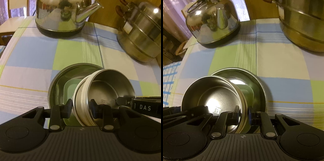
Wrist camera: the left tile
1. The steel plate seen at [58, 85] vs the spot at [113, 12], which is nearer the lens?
The steel plate seen at [58, 85].
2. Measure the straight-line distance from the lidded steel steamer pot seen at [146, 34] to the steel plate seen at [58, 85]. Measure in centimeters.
About 36.9 centimeters apart.
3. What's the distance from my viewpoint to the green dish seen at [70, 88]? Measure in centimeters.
Looks like 25.6 centimeters.
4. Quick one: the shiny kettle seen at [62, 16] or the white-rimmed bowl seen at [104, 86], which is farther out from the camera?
It's the shiny kettle.
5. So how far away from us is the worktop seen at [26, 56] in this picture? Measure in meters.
The depth is 0.269 meters.
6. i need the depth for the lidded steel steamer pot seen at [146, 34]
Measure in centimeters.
26.1 centimeters.
